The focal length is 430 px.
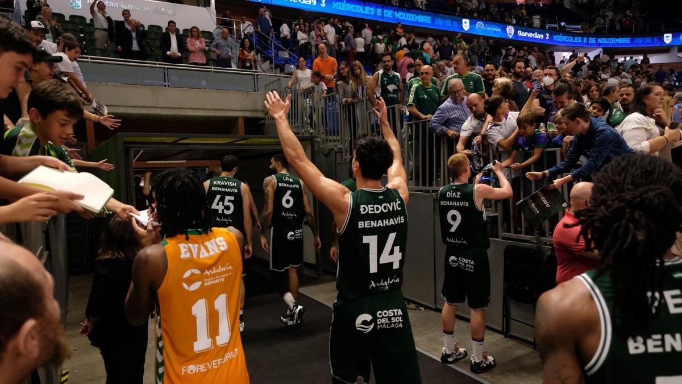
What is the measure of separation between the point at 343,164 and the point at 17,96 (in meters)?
5.00

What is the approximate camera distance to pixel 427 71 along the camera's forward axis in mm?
6551

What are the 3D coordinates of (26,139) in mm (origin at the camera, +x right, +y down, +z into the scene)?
(-1741, -293, 2381)

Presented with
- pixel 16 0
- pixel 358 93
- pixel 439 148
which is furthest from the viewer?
pixel 16 0

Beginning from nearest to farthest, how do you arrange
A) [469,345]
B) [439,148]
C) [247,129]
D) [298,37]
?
[469,345] < [439,148] < [247,129] < [298,37]

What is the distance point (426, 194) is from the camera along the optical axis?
611 centimetres

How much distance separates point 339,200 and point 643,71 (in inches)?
731

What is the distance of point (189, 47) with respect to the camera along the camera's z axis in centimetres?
1140

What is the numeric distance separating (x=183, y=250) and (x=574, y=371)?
5.84ft

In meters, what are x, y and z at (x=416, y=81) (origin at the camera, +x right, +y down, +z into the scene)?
(1.17, -1.73, 6.68)

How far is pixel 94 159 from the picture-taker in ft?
30.1

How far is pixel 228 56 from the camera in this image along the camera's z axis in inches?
465

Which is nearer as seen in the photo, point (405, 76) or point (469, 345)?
point (469, 345)

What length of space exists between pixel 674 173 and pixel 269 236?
384 inches

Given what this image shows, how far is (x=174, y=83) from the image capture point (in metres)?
10.6

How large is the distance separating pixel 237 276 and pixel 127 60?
960cm

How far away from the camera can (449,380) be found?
4.06 m

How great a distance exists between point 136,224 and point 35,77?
196 centimetres

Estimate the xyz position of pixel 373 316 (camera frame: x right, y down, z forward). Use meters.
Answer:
(0.21, 0.78, 2.70)

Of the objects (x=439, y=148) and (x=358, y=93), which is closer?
(x=439, y=148)

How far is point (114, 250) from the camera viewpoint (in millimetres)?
2703

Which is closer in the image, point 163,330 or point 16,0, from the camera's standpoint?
point 163,330

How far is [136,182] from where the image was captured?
11.8 meters
